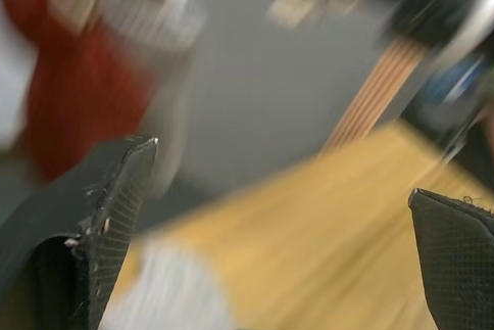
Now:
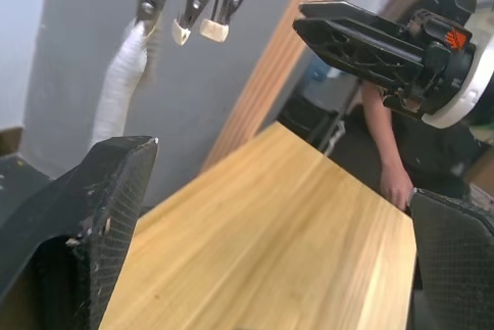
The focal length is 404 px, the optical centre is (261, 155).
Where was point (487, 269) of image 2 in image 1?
on the gripper
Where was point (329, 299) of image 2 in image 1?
hidden
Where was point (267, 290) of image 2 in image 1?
[369, 224]
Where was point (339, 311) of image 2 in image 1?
hidden
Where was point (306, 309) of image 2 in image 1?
[406, 248]
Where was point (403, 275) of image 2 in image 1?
out of view
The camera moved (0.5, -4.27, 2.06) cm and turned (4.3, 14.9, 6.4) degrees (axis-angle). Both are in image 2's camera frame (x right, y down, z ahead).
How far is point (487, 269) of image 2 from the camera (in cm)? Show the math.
Same point in image 1: it moves with the camera, so can't triangulate
Depth by eye ≈ 7.2 cm
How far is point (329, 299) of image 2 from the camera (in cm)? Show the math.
Same point in image 1: hidden, so can't triangulate
Depth by eye ≈ 44.2 cm
